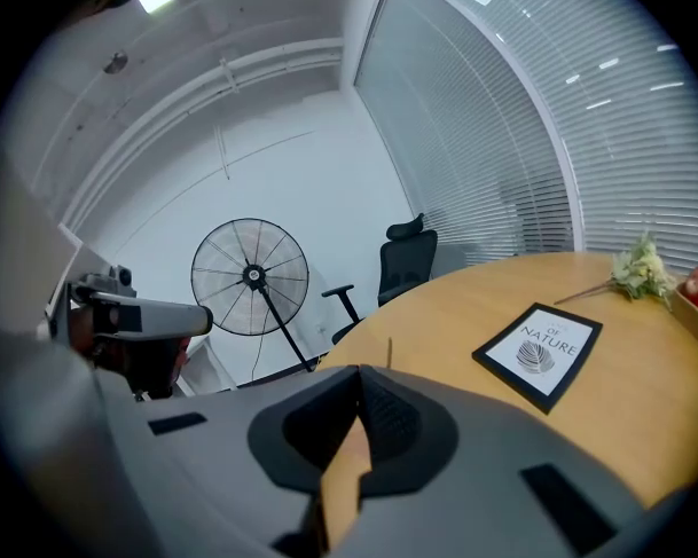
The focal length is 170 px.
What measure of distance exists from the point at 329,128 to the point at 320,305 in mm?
1623

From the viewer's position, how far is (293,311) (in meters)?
1.183

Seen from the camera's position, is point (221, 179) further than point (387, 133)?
Yes

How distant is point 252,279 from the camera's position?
1070mm

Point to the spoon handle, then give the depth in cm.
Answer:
[389,353], 35.4 cm

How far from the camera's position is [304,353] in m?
1.564

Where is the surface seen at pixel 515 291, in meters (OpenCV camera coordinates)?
(0.414, 0.031, 0.328)

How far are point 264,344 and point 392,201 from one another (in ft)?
5.743

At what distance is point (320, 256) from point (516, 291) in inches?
52.00

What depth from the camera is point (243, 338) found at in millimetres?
1465

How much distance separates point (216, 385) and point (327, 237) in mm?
1993

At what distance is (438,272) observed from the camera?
49.89 inches

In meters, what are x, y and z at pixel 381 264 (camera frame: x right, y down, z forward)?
(0.256, -0.120, 1.363)

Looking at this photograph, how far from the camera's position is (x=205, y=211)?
4.173 ft

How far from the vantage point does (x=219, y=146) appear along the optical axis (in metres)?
1.196

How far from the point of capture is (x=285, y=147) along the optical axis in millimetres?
1285

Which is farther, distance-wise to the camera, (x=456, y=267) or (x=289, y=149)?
(x=289, y=149)

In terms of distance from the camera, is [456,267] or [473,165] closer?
[473,165]
